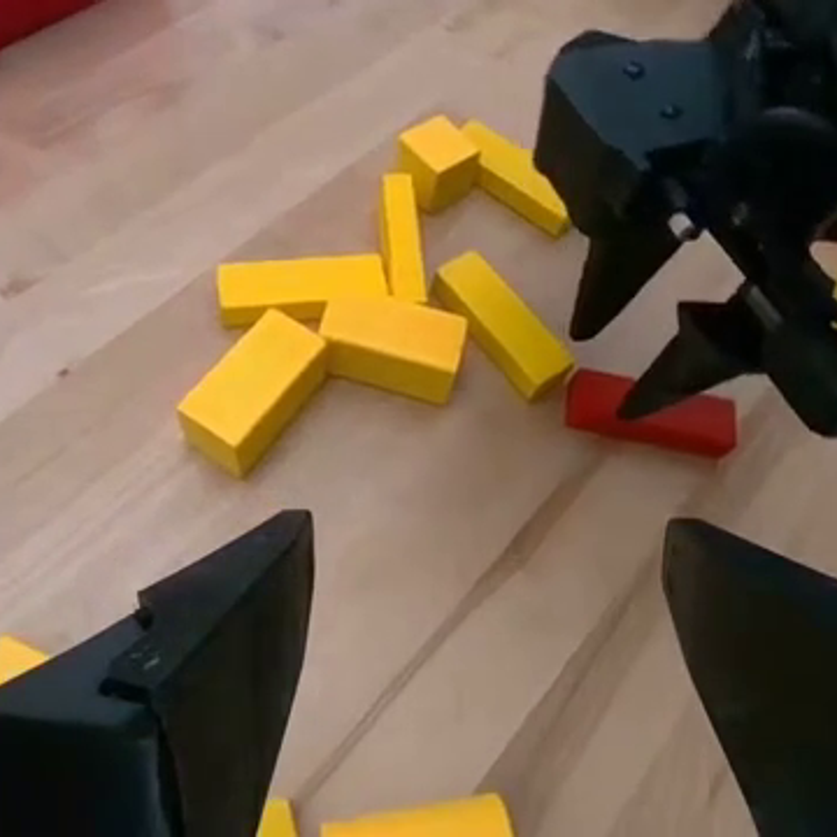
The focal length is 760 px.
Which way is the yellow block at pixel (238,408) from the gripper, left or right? Left!
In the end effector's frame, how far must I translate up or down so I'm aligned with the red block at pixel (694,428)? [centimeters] Go 6.1 cm down.
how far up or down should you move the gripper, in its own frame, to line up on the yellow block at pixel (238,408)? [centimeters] Go 3.9 cm down.
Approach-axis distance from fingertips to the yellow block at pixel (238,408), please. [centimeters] 18.3 cm in the pointing direction.
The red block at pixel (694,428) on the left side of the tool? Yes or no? no
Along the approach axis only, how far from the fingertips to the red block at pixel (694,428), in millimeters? 220 mm along the approach axis.
